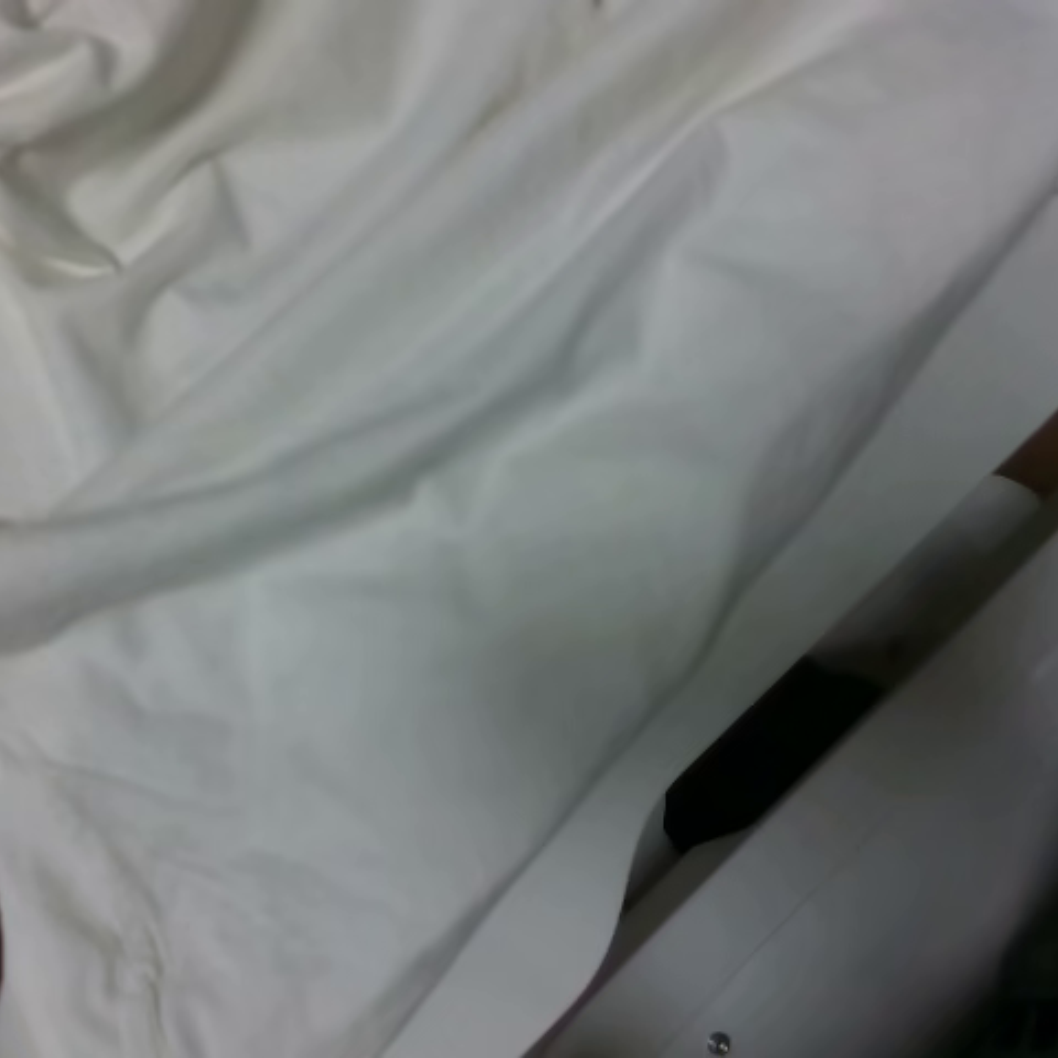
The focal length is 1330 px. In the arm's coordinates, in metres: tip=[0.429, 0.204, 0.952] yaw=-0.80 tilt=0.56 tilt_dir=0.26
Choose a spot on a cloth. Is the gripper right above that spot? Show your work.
Cloth: at (318, 510)
Spot straight below the gripper: (243, 733)
Offset right in the picture ≈ 0.015 m
Offset up in the picture ≈ 0.053 m
Picture right, in the arm's axes = (cos(yaw), sin(yaw)) = (cos(-0.80), sin(-0.80)) = (0.697, -0.717)
Picture up, in the arm's axes = (-sin(yaw), cos(yaw)) = (0.717, 0.697)
Move = offset right × picture right + offset up × picture up = 0.015 × (0.697, -0.717) + 0.053 × (0.717, 0.697) = (0.048, 0.026) m
New position = tip + move = (0.429, 0.204) + (0.048, 0.026) = (0.477, 0.230) m
Distance to move = √(0.048² + 0.026²) = 0.055 m
Lined up (within 0.02 m)? 0.055 ≥ 0.02, so no
